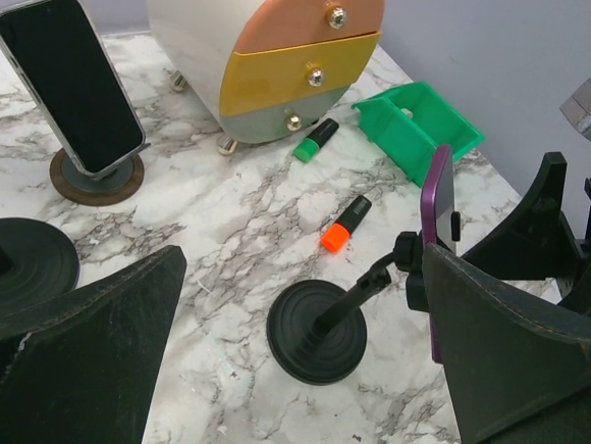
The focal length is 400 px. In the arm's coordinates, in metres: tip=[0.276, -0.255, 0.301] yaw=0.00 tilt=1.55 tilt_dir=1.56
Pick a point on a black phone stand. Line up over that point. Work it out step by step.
Black phone stand: pixel (88, 191)
Where the gripper would land: (203, 409)
Gap right in the picture ≈ -0.159 m
Gap up in the picture ≈ 0.197 m
Picture right, in the arm's axes = (cos(yaw), sin(yaw)) = (cos(0.00), sin(0.00)) = (1.000, 0.000)
Picture up, in the arm's axes = (-sin(yaw), cos(yaw)) = (0.000, 1.000)
Move = gap right · picture right + gap up · picture up = -0.159 · (1.000, 0.000) + 0.197 · (0.000, 1.000) = (-0.159, 0.197) m
New position = tip + move = (0.276, -0.255) + (-0.159, 0.197) = (0.117, -0.058) m
Distance to move = √((-0.159)² + 0.197²) = 0.253 m
Lined up before moving (within 0.02 m)? 0.253 ≥ 0.02, so no
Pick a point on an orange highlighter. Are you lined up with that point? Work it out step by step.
Orange highlighter: pixel (341, 230)
Where the gripper would land: (203, 409)
Gap right in the picture ≈ 0.133 m
Gap up in the picture ≈ 0.214 m
Picture right, in the arm's axes = (cos(yaw), sin(yaw)) = (cos(0.00), sin(0.00)) = (1.000, 0.000)
Picture up, in the arm's axes = (-sin(yaw), cos(yaw)) = (0.000, 1.000)
Move = gap right · picture right + gap up · picture up = 0.133 · (1.000, 0.000) + 0.214 · (0.000, 1.000) = (0.133, 0.214) m
New position = tip + move = (0.276, -0.255) + (0.133, 0.214) = (0.409, -0.041) m
Distance to move = √(0.133² + 0.214²) = 0.252 m
Lined up (within 0.02 m)? 0.252 ≥ 0.02, so no
